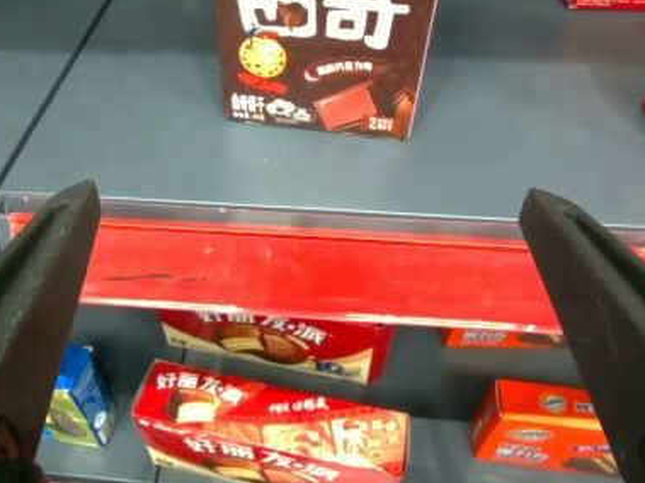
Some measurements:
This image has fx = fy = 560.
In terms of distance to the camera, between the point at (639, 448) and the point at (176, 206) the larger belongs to the point at (176, 206).
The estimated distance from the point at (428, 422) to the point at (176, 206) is 44.0 cm.
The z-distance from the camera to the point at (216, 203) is 23.4 cm.
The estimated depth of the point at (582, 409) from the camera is 51.0 cm.
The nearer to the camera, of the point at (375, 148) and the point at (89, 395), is the point at (375, 148).
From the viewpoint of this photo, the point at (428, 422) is 58.8 cm away.
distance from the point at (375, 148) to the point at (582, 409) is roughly 37.2 cm
